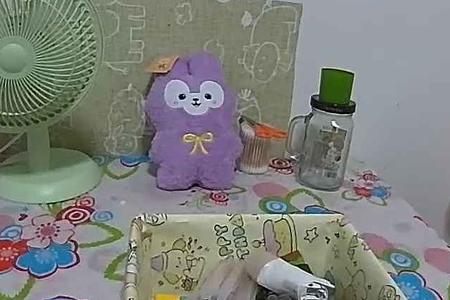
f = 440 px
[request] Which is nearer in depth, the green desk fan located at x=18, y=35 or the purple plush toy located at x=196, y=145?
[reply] green desk fan
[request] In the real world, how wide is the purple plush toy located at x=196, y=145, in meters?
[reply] 0.124
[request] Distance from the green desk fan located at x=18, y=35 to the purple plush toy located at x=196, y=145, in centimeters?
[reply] 29.4
